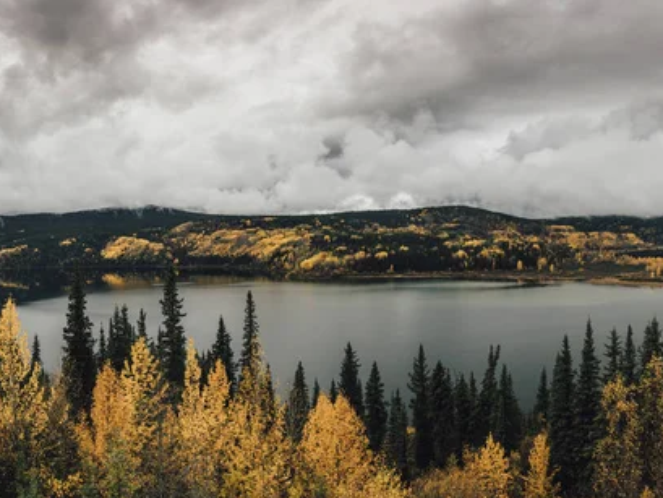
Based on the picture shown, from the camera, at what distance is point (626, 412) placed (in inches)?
1812

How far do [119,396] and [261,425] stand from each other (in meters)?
10.9

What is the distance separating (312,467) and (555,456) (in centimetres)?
3597

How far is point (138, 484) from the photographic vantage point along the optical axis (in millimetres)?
26676

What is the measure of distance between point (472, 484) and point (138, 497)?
83.2 ft

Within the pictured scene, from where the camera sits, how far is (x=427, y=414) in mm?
72854

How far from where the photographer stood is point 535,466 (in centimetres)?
4975

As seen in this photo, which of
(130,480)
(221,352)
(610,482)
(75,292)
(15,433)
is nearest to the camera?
(130,480)

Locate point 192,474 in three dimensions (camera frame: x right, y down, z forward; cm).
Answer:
(-759, 1231, 2908)

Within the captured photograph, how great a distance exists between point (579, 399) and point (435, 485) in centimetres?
2415

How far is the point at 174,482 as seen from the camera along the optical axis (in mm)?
27010

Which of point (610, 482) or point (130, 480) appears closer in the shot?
point (130, 480)

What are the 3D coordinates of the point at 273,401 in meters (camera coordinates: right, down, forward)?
(-5.12, 13.43, 47.03)

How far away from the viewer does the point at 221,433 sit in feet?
115

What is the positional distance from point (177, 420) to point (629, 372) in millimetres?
47743

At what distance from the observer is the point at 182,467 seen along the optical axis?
1195 inches

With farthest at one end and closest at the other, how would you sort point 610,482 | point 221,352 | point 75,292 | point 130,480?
point 221,352 → point 75,292 → point 610,482 → point 130,480

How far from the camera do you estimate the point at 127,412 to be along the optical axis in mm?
37143

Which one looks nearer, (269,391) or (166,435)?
(166,435)

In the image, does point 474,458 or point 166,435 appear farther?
point 474,458

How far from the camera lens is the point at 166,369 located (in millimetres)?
56275

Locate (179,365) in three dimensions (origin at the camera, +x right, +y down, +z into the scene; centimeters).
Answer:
(-1663, 1283, 5885)

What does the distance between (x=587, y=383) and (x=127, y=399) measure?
46.6 meters
